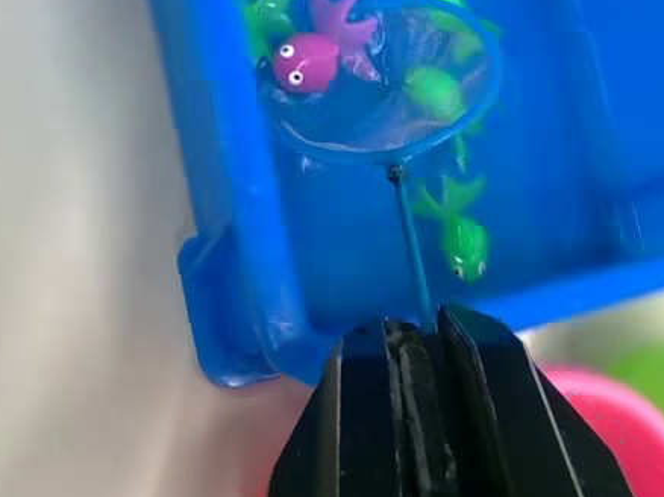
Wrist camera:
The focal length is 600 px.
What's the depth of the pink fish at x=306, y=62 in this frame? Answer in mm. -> 198 millimetres
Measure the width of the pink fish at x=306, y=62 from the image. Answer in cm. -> 2.2 centimetres
